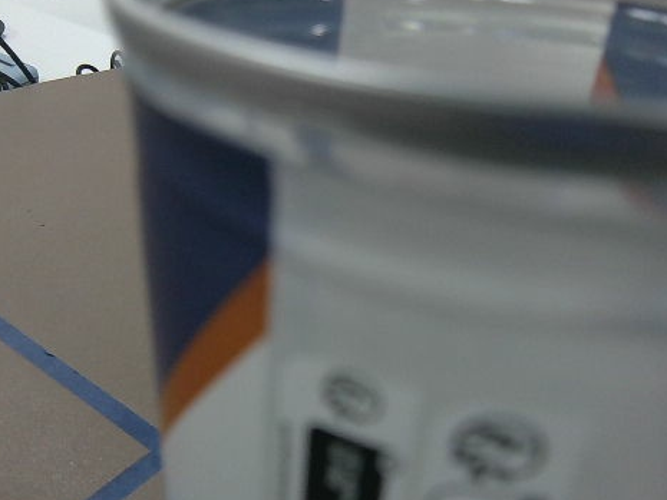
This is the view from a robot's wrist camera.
how far away is the surface at <145, 330> from the surface at <39, 207>
[millimetres]
=> 146 mm
Give me the range from the camera to the surface at <145, 330>. [millimetres]
=> 336 mm
Camera distance of the surface at <45, 46>? [millimetres]
=> 1015 mm
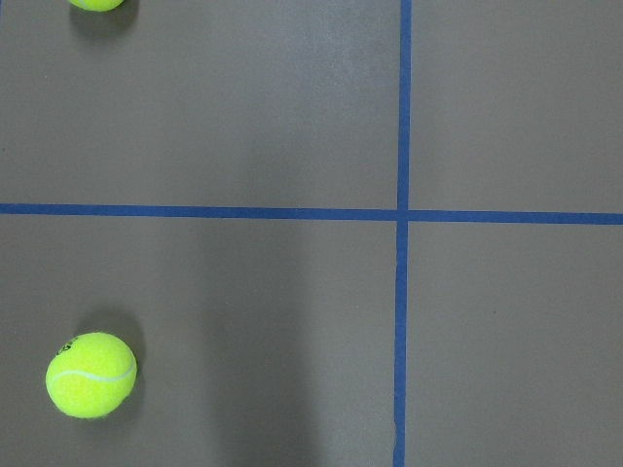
how far away is the surface at <459, 389> from the surface at <165, 204>
[millimetres]
=> 315 mm
Give me the range from the camera to the surface at <567, 126>. [millimetres]
=> 403 mm
Camera distance of the surface at <124, 119>? [millimetres]
=> 427 mm
